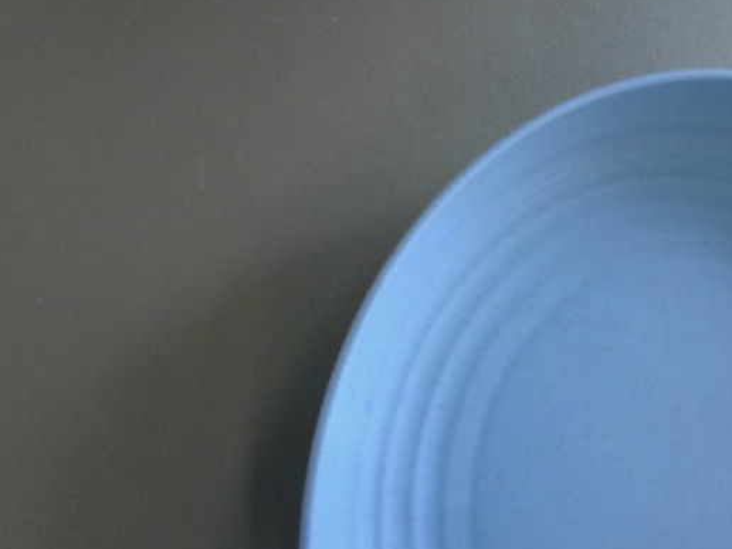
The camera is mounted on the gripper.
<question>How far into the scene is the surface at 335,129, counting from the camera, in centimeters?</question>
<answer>17.6 cm</answer>
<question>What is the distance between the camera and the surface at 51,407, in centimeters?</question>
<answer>15.4 cm</answer>
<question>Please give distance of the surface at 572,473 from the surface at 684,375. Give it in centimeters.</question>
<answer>4.4 cm</answer>
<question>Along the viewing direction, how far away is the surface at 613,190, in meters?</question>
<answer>0.181 m</answer>
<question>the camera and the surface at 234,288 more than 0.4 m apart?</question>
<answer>nope</answer>
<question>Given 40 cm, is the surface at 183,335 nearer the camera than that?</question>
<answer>yep</answer>
